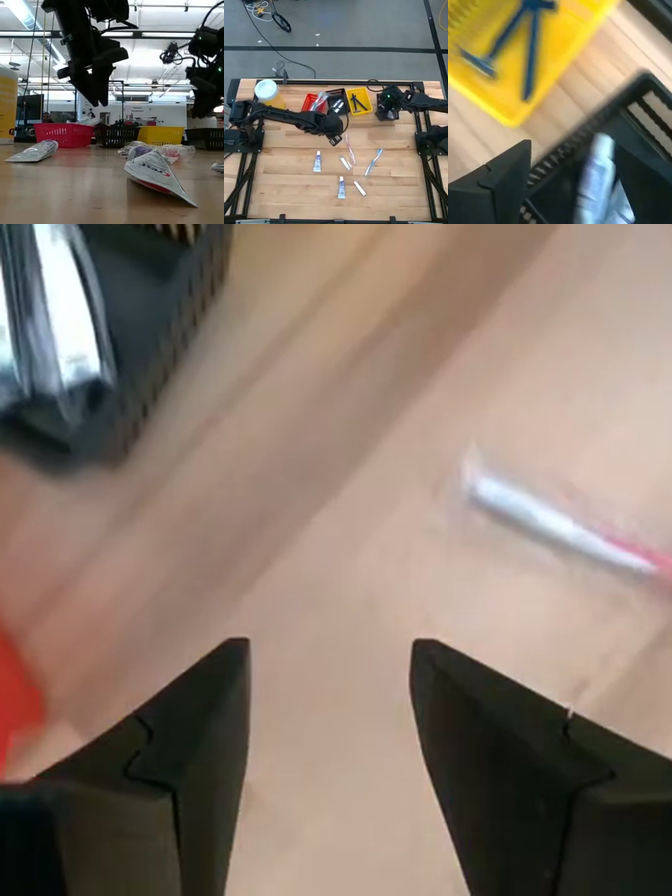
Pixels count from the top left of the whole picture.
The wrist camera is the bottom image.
Relative to my fingers, the toothbrush at (648, 570) is on my right.
The fingertips would draw level with the toothbrush at (648, 570) after a forward move of 8.7 cm.
